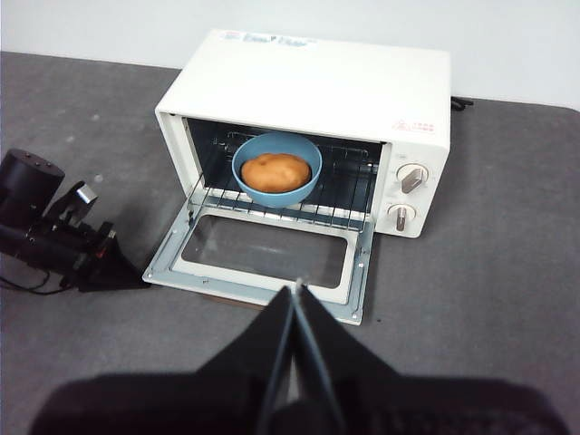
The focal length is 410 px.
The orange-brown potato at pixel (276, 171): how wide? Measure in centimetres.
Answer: roughly 5.1 cm
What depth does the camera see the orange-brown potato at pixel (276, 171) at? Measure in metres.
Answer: roughly 0.526 m
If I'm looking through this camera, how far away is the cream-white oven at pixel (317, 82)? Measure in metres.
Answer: roughly 0.534 m
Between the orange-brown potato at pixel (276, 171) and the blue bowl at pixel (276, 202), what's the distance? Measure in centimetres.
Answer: roughly 4.0 cm
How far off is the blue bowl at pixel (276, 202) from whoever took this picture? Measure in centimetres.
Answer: roughly 52.7 cm
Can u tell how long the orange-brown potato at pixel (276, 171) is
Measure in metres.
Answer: roughly 0.093 m
